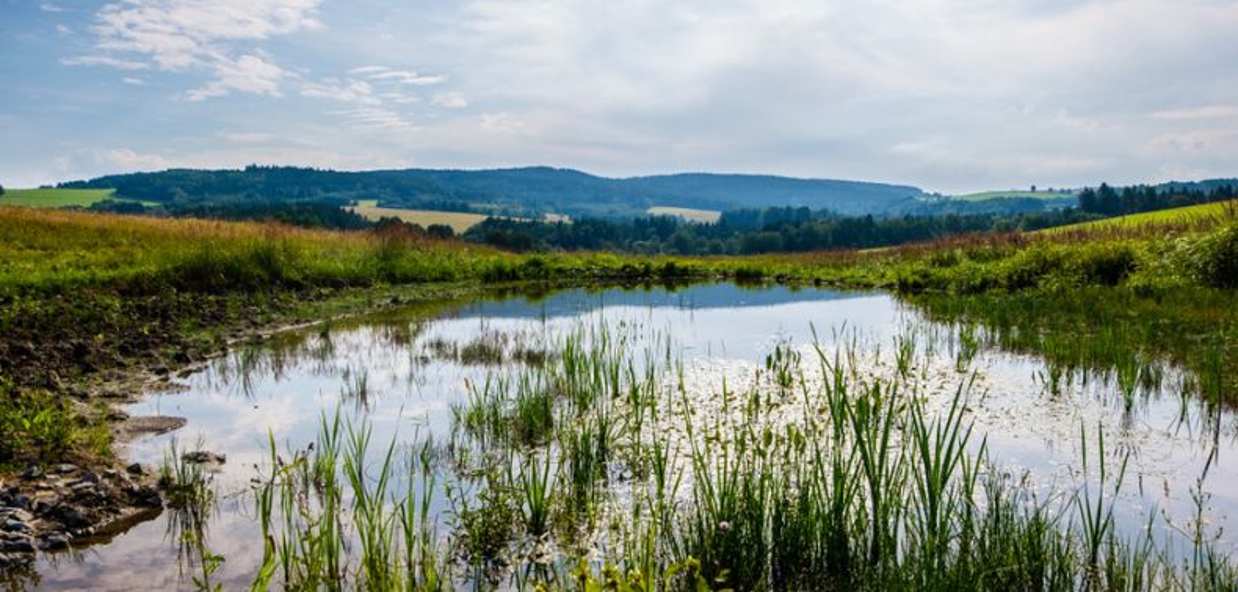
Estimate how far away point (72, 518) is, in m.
5.594
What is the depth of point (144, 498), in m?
6.117
